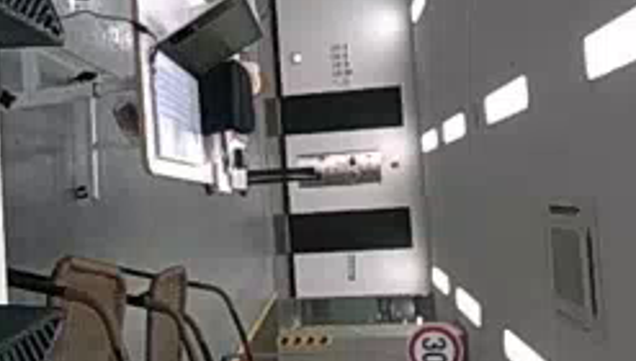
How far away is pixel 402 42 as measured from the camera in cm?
828.0

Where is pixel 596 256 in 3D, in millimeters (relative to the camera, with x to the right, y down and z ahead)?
(1795, 494, 3847)

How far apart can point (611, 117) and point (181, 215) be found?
287.6 centimetres

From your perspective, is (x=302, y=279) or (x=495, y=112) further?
(x=302, y=279)

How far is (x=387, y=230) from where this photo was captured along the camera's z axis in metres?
8.894

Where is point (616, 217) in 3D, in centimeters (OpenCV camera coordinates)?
(178.4, 22.3, 356.7)

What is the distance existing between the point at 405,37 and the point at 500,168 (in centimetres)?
327.0

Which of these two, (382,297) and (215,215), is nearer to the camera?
(215,215)

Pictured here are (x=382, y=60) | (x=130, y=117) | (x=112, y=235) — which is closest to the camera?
(x=130, y=117)

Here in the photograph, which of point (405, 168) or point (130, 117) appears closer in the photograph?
point (130, 117)

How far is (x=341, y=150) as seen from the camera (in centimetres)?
847.1

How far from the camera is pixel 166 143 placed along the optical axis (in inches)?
48.53

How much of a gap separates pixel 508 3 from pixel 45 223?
4480 mm

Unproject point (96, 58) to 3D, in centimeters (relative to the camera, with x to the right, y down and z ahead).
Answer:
(-106.9, -59.1, 258.8)

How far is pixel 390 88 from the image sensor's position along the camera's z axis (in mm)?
8389

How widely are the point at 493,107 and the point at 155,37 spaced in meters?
4.998

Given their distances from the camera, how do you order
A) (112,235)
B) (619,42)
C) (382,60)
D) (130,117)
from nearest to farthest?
(130,117) < (112,235) < (619,42) < (382,60)

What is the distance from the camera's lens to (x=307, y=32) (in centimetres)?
819.4

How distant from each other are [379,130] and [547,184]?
13.208 ft

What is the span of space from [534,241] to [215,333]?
2824 millimetres

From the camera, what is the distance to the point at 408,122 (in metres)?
8.498

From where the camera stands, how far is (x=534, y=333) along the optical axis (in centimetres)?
511.0

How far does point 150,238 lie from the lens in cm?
329.4
